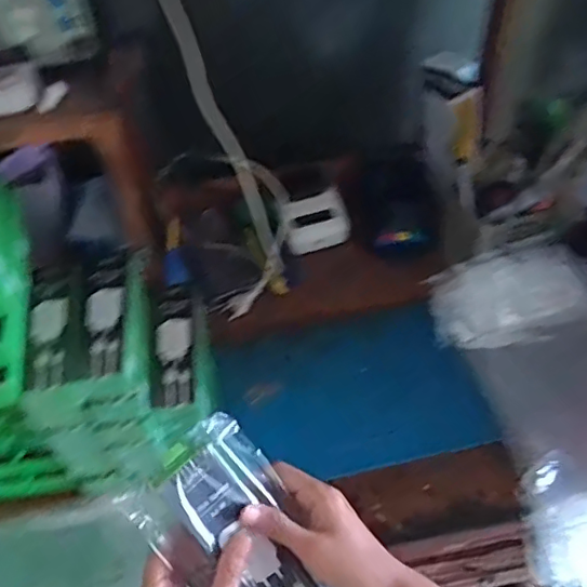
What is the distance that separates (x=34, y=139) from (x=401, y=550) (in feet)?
1.601

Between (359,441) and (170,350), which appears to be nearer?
(170,350)

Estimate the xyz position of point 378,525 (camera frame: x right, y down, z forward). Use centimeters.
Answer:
(7.9, 21.7, 55.3)

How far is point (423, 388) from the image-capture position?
0.680m

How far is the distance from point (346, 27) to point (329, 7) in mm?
59

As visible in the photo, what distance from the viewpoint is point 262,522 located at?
0.383 metres

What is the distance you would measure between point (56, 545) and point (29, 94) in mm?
411

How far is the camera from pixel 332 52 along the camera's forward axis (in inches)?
56.08

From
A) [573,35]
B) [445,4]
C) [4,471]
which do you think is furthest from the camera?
[445,4]

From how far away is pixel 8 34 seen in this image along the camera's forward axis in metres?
0.508

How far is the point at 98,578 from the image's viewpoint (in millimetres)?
540

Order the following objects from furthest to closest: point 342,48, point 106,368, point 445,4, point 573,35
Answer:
point 342,48 > point 445,4 > point 573,35 > point 106,368

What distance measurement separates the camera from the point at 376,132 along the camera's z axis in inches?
57.77

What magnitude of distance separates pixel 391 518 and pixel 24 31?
53.4cm

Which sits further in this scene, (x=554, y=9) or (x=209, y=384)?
(x=554, y=9)

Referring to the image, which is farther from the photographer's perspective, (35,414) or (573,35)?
(573,35)

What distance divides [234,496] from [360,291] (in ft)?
1.364

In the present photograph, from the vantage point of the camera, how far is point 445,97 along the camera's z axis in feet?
2.352

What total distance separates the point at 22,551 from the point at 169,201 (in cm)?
44.5

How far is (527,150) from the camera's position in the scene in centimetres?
70.9

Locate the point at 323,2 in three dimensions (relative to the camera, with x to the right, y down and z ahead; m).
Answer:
(0.065, -0.631, 1.359)

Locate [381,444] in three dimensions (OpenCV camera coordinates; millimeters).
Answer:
(96, 167, 658)

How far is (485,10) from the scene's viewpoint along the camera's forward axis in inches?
30.07
